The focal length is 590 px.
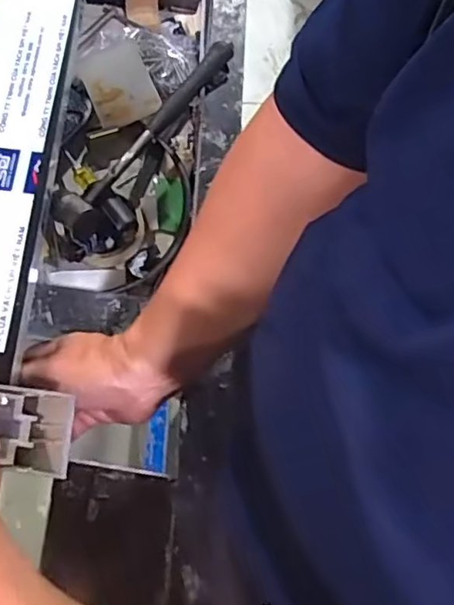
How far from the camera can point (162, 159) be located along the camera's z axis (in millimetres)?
702

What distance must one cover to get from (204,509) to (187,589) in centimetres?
5.5

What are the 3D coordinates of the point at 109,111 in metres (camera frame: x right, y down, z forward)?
(-0.138, -0.224, 0.670)

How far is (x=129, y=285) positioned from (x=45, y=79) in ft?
0.768

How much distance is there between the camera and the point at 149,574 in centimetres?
56.1

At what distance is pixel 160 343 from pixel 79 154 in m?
0.309

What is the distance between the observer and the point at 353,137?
1.206 ft

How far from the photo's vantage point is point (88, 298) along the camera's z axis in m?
0.555

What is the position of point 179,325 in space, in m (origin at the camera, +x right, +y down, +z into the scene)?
(-0.038, 0.015, 0.464)

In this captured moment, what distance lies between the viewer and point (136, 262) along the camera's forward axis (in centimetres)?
65.0

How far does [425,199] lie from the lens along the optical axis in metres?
0.249

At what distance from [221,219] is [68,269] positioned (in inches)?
10.16

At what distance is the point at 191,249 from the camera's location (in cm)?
45.2

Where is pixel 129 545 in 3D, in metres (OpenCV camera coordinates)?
(-0.090, 0.196, 0.567)

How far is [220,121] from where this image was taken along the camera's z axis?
2.071 feet

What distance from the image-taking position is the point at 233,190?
17.12 inches

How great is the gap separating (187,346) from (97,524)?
0.202 metres
